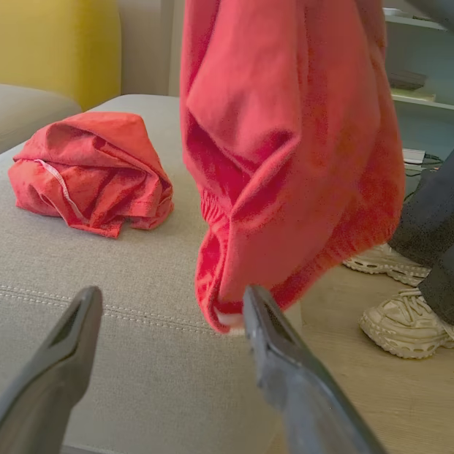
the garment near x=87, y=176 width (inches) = 6.8
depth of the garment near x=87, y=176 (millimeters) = 396
